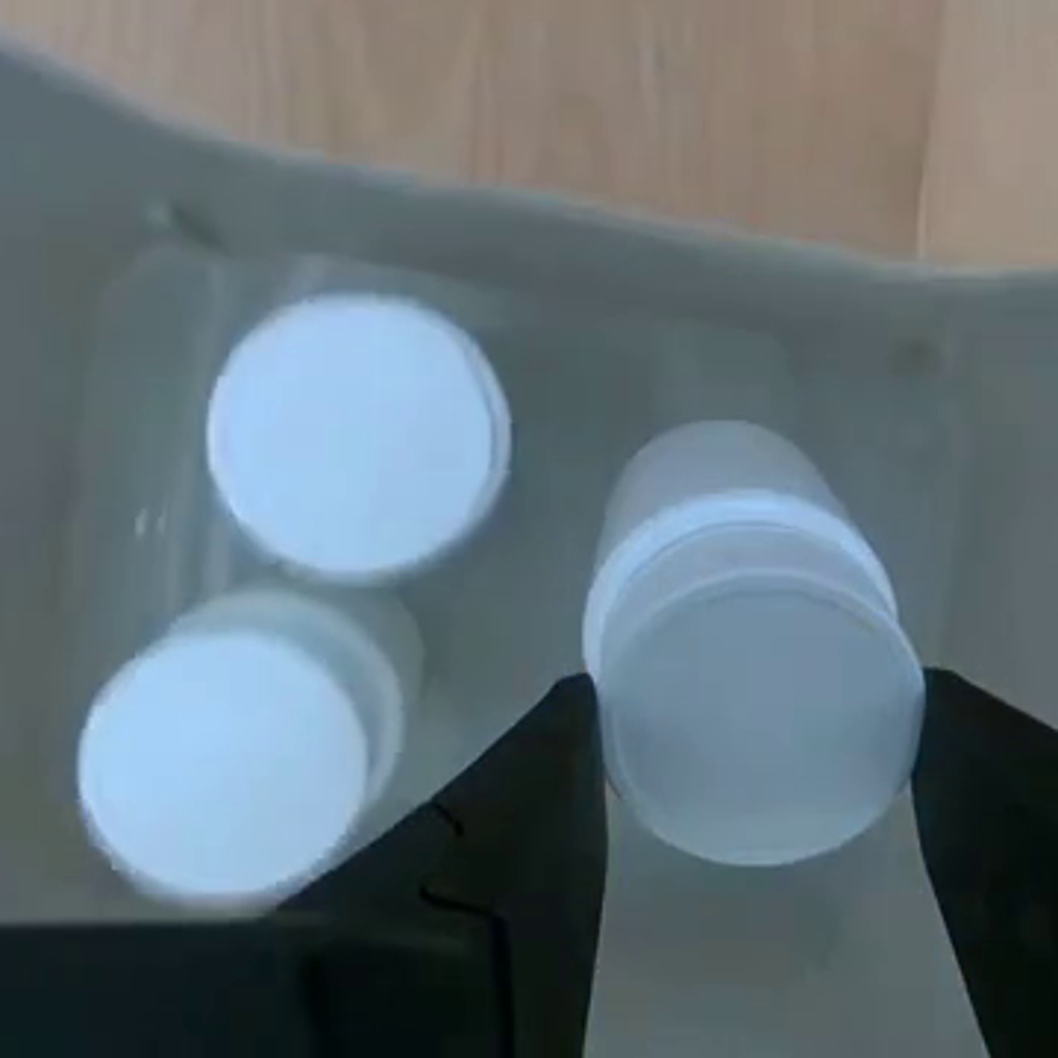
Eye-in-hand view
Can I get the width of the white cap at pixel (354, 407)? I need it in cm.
3.7 centimeters

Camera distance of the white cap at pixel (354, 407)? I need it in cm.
12.1 centimeters

